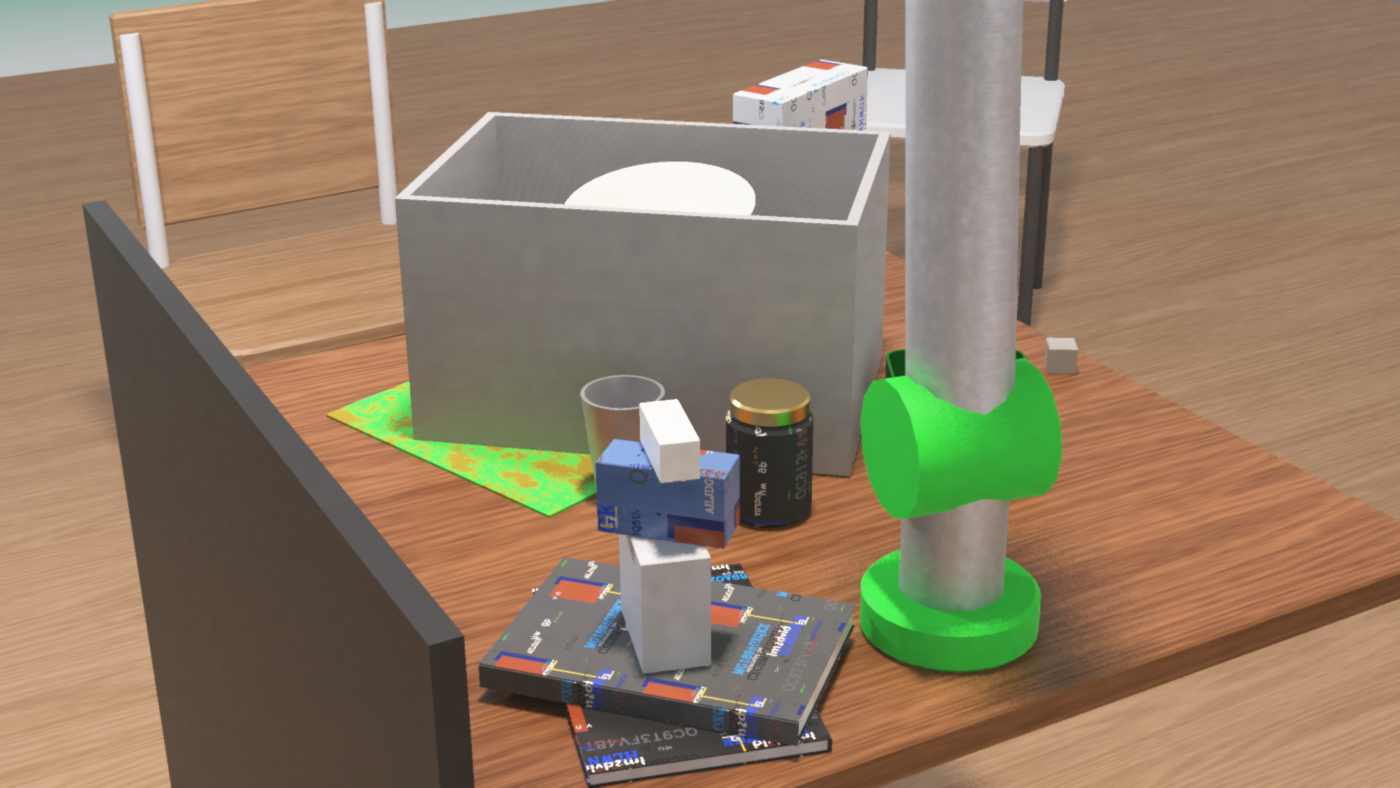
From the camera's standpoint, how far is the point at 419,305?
5.056ft

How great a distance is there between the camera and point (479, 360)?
1552 millimetres

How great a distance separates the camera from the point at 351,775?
1.178 meters

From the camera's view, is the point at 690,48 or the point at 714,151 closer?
the point at 714,151

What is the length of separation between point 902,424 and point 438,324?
19.33 inches

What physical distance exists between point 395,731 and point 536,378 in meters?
0.532

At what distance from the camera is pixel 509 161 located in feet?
5.720

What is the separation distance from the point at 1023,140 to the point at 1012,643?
7.641 feet

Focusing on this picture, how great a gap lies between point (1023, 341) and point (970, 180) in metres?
0.657

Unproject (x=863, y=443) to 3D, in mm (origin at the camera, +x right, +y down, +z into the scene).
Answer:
(114, 35, 1283)

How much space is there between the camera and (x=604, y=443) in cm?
146.2

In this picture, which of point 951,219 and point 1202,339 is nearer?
point 951,219

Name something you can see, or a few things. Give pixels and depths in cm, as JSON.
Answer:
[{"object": "book", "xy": [729, 695], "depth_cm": 118.9}, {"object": "jar", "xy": [772, 451], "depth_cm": 141.9}]

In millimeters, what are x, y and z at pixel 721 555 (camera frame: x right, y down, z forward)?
(17, 124, 1414)

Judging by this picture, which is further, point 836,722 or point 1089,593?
point 1089,593

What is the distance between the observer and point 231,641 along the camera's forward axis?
1.440m

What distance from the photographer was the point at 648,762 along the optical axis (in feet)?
3.787

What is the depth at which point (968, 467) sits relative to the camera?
3.965 ft
